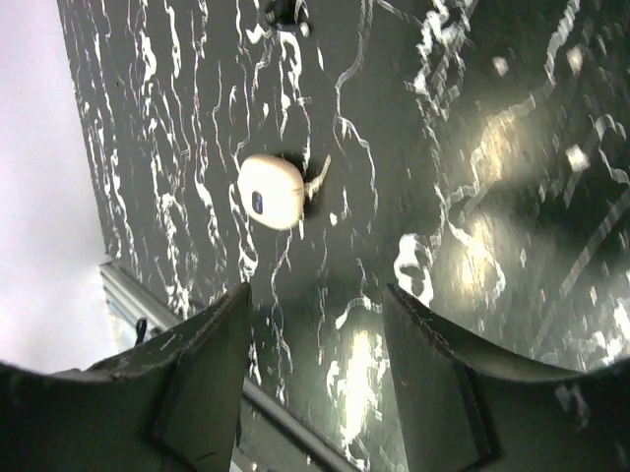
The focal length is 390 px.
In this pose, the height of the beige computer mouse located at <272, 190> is 0.024 meters.
